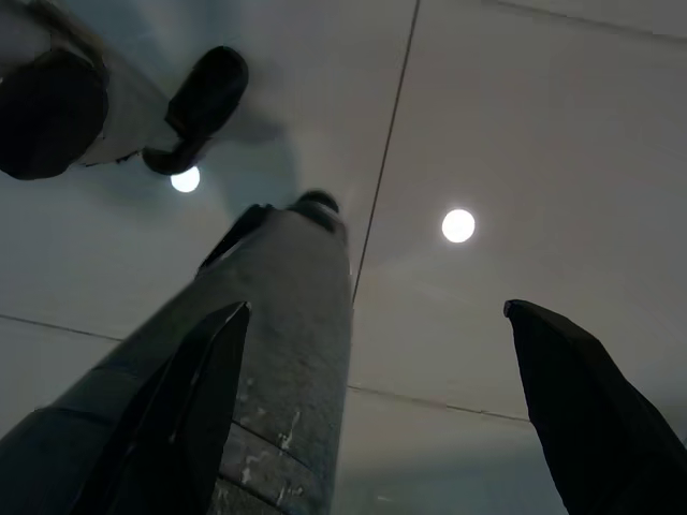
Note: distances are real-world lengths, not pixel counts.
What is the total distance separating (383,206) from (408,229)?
0.160 feet

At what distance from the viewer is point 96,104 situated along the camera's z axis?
273 millimetres

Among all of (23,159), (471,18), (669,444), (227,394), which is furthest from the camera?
(471,18)

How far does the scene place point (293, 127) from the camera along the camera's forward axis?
595 millimetres

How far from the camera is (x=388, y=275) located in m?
0.65

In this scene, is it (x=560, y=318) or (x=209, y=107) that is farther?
(x=209, y=107)

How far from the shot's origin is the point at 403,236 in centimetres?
62.8

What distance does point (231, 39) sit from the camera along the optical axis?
58.2 centimetres

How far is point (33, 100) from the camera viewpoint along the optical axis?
0.24 metres

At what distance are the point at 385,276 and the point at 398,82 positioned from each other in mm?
272

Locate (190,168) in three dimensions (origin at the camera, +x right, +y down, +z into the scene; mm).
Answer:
(-219, -120, 618)

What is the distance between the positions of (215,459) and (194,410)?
0.02 metres

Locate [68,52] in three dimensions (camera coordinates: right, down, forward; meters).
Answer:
(-0.164, -0.120, 0.257)

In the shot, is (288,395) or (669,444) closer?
(669,444)

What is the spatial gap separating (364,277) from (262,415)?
21.27 inches

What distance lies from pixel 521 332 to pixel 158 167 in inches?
23.57

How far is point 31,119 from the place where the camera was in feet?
0.81

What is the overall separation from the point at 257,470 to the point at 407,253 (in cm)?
54.9

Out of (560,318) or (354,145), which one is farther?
(354,145)

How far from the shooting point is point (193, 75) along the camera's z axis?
55.4cm

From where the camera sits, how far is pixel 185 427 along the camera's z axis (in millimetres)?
73

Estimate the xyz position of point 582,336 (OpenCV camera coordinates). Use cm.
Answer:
(4.9, 1.7, 8.9)

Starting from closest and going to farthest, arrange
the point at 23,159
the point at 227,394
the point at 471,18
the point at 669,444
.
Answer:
the point at 669,444 → the point at 227,394 → the point at 23,159 → the point at 471,18
